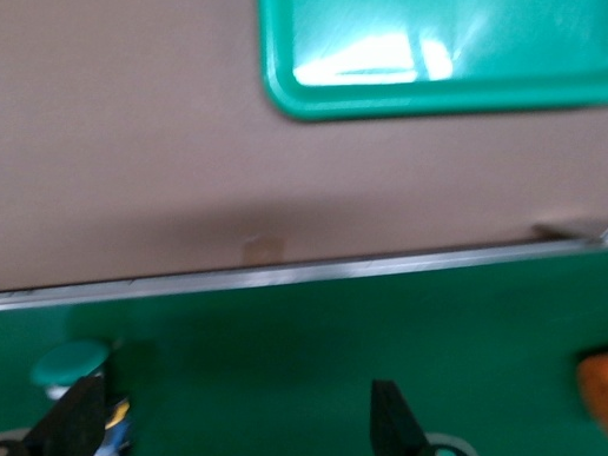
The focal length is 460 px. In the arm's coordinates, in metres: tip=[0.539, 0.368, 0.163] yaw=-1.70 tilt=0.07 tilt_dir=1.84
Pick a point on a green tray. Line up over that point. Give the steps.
Green tray: at (380, 28)
Going straight down, the gripper lands at: (261, 307)
Error right in the image: about 0.075 m
Error up in the image: about 0.167 m
Image right, in the arm's axes = (cos(yaw), sin(yaw)) = (cos(-1.70), sin(-1.70)) = (-0.129, -0.992)
Image up, in the arm's axes = (-sin(yaw), cos(yaw)) = (0.992, -0.129)
Move = error right * image right + error up * image up = 0.075 * (-0.129, -0.992) + 0.167 * (0.992, -0.129) = (0.156, -0.096) m
New position = tip + move = (0.539, 0.368) + (0.156, -0.096) = (0.695, 0.272) m
Distance to move = sqrt(0.156^2 + (-0.096)^2) = 0.183 m
Already lined up (within 0.02 m)? 0.183 >= 0.02, so no
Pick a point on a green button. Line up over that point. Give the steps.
Green button: at (73, 359)
Going straight down, the gripper lands at: (261, 307)
Error right in the image: about -0.110 m
Error up in the image: about -0.030 m
Image right, in the arm's axes = (cos(yaw), sin(yaw)) = (cos(-1.70), sin(-1.70)) = (-0.129, -0.992)
Image up, in the arm's axes = (-sin(yaw), cos(yaw)) = (0.992, -0.129)
Move = error right * image right + error up * image up = -0.110 * (-0.129, -0.992) + (-0.030) * (0.992, -0.129) = (-0.016, 0.113) m
New position = tip + move = (0.539, 0.368) + (-0.016, 0.113) = (0.523, 0.481) m
Distance to move = sqrt((-0.016)^2 + 0.113^2) = 0.114 m
Already lined up (within 0.02 m)? 0.114 >= 0.02, so no
